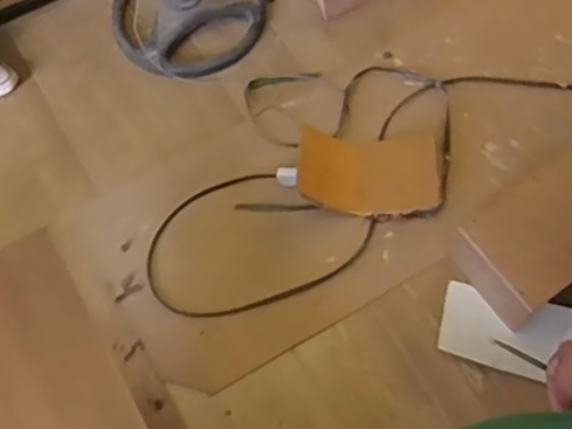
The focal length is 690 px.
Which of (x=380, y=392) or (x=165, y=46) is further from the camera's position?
(x=165, y=46)

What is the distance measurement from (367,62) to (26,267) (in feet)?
3.058

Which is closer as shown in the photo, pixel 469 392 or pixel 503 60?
pixel 469 392

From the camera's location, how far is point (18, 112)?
5.618ft

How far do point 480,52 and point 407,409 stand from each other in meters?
0.875

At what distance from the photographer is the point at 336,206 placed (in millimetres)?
1515

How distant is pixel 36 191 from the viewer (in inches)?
64.77

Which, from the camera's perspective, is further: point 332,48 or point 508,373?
point 332,48

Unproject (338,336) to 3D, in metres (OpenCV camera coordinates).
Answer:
(0.112, 0.258, 1.446)

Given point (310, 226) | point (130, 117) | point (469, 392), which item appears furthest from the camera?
point (130, 117)

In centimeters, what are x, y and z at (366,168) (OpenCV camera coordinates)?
(18.0, -10.1, 152.6)

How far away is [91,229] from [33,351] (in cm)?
49.6

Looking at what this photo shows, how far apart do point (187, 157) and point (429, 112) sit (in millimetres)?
578

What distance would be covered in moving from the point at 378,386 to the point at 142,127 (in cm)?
82.3

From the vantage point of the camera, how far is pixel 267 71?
1.714 m

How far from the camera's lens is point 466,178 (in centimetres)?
154.6

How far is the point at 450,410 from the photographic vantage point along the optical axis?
4.446 ft

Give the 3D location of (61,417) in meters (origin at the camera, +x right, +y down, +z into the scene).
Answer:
(-0.361, 0.328, 1.111)

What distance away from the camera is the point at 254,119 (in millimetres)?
1674

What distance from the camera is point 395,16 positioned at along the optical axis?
1700mm

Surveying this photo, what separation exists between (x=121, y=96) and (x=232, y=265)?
51.1 centimetres

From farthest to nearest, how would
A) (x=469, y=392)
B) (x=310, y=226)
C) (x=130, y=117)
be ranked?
(x=130, y=117)
(x=310, y=226)
(x=469, y=392)

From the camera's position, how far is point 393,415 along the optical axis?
53.84 inches
